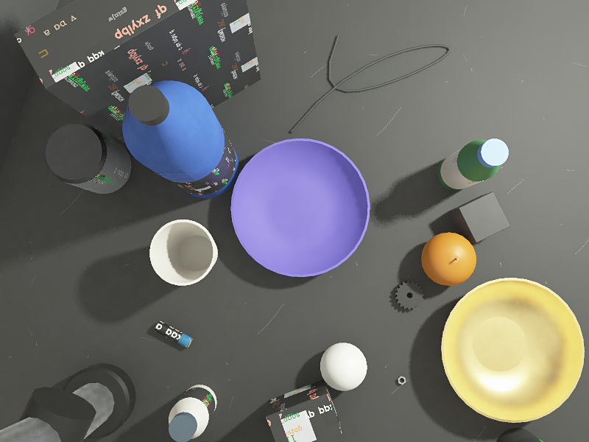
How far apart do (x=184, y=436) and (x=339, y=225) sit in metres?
0.32

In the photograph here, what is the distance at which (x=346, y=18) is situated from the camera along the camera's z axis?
780 mm

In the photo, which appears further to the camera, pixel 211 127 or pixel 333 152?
pixel 333 152

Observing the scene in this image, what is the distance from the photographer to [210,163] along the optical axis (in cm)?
57.8

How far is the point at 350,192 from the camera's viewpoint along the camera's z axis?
0.75 meters

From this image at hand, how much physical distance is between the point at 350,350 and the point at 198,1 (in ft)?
1.45

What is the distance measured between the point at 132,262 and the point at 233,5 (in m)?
0.38

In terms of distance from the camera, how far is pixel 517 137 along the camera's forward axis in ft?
2.52

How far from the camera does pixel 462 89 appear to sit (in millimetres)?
773

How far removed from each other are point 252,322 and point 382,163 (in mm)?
279

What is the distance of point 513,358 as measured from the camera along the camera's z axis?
74.5 centimetres

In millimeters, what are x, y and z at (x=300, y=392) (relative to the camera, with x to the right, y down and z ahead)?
(7, 220, 723)

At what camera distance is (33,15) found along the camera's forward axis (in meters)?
0.72

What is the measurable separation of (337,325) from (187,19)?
43.3 centimetres

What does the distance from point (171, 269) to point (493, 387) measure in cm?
44.5

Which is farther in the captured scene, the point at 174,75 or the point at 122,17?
the point at 174,75

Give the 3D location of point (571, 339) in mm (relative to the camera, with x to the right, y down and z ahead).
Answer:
(353, 152, 715)

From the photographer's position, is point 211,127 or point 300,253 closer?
point 211,127

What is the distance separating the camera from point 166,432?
2.435ft

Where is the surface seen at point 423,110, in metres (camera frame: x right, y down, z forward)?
(0.178, -0.151, 0.771)

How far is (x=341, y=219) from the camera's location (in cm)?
75.2

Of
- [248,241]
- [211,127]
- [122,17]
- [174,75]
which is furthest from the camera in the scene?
[248,241]

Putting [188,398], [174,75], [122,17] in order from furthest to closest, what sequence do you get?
[188,398], [174,75], [122,17]
